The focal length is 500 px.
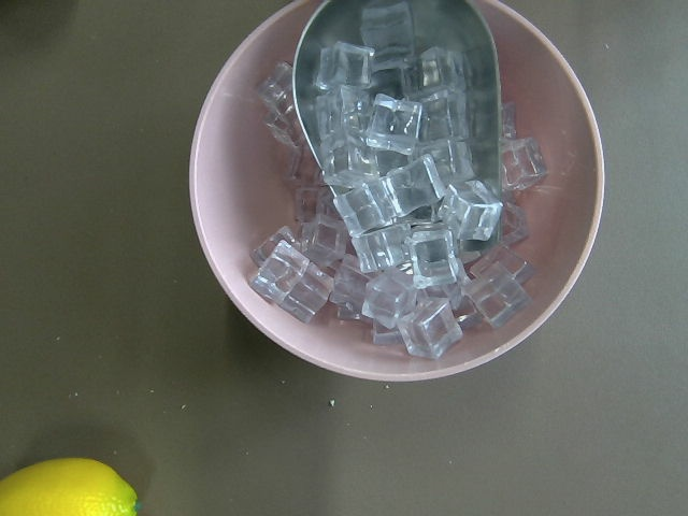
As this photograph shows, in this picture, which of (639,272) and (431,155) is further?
(639,272)

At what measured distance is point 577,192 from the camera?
257mm

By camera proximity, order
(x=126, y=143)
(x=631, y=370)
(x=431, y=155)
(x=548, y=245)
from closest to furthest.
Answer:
(x=431, y=155) < (x=548, y=245) < (x=631, y=370) < (x=126, y=143)

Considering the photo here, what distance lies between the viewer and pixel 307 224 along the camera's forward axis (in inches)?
11.63

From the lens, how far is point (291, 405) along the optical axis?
334 millimetres

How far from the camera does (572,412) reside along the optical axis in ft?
1.077

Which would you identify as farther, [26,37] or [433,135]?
[26,37]

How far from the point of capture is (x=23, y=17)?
365 mm

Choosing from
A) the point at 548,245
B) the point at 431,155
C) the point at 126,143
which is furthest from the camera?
the point at 126,143

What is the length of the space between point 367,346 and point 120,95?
0.253 metres

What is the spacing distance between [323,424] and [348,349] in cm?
9.0

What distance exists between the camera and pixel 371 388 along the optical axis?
0.334 m

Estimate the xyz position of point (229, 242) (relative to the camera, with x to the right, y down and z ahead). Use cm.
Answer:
(-6.3, -0.8, 26.9)

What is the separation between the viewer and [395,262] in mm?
256

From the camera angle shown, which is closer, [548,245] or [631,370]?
[548,245]

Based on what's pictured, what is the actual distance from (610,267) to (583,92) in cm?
14.1

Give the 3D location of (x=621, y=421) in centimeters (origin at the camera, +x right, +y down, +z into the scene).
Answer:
(18.2, 10.9, 32.7)

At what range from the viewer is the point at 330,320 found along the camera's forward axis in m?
0.299

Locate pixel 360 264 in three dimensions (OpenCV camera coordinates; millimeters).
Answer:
(8, 5, 261)

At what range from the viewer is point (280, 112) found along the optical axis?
285 mm

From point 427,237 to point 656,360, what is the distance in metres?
0.200

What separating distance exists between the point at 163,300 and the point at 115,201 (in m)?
0.079

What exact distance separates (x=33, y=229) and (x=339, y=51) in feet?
0.830
